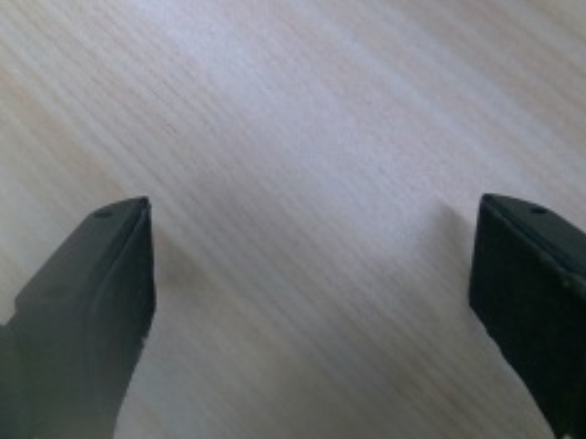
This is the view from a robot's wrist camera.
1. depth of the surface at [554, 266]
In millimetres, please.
The depth is 74 millimetres.
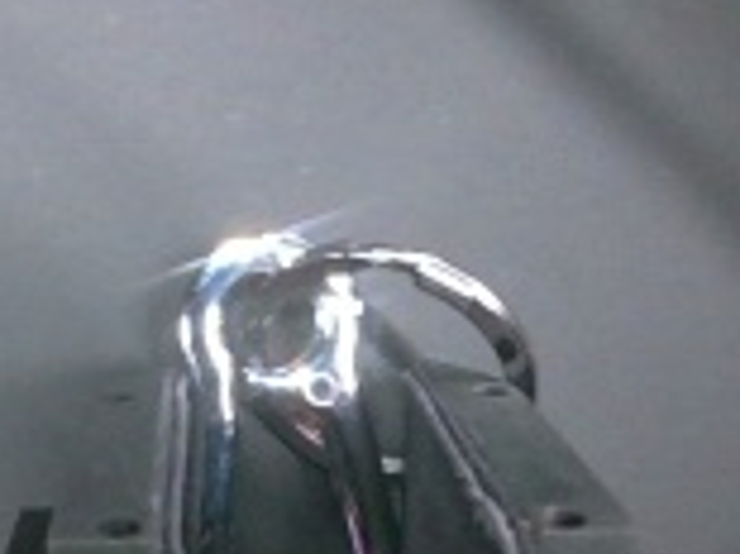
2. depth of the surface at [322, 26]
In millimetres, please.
The depth is 119 millimetres.
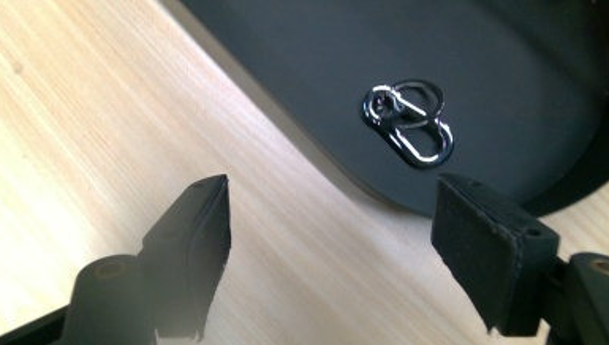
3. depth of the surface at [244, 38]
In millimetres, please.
The depth is 178 millimetres.
